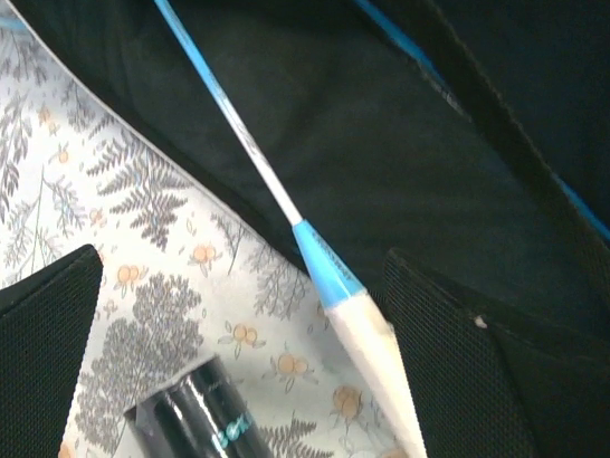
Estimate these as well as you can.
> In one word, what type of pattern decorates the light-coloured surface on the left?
Botanical
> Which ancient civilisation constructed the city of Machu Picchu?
The Inca civilisation
> Tell me whether the light-blue racket at (215, 89) is left or right of the end effector. Reply in plain English.
The answer is left.
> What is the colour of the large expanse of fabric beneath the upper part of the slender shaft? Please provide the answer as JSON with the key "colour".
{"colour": "black"}
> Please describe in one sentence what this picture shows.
The picture shows a slender blue and white shaft with a pale handle lying across black fabric and a botanical-print surface, with a glossy black object in the foreground and the dark gripper fingers at the edges.
